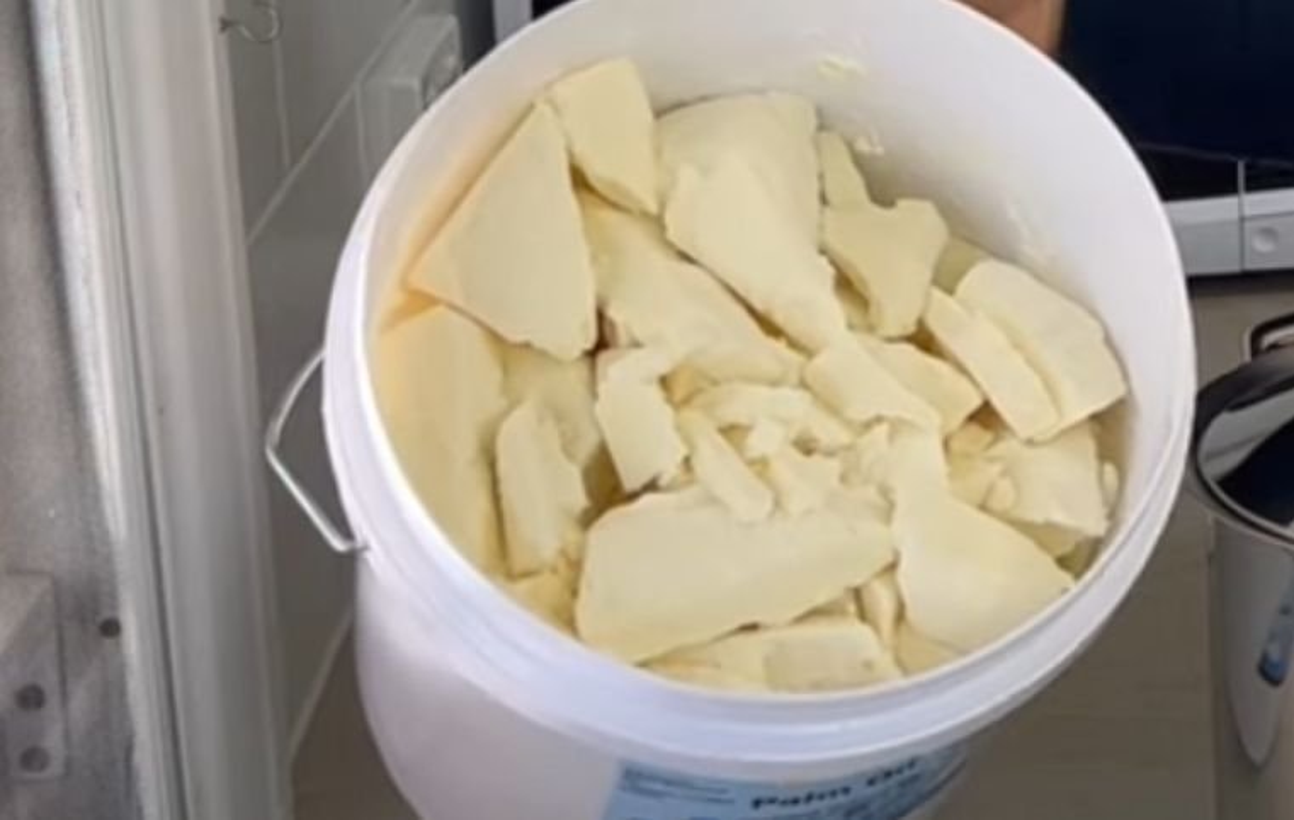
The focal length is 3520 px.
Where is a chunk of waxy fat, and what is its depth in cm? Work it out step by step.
Position in the image: (713, 574)
Opposite edges: (580, 591), (890, 546)
Apparent size = sqrt((890 - 580)^2 + (591 - 546)^2) = 313 px
Real size ≈ 9.4 cm
Depth = focal length * real size / apparent size = 3520 * 9.4 / 313 = 105.7 cm
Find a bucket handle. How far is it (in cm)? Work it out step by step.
Position in the image: (288, 472)
Opposite edges: (293, 376), (334, 550)
Apparent size = sqrt((334 - 293)^2 + (550 - 376)^2) = 179 px
Real size ≈ 5.6 cm
Depth = focal length * real size / apparent size = 3520 * 5.6 / 179 = 110.1 cm
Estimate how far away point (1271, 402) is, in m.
1.219
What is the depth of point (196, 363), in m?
1.162
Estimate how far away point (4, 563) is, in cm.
114.4
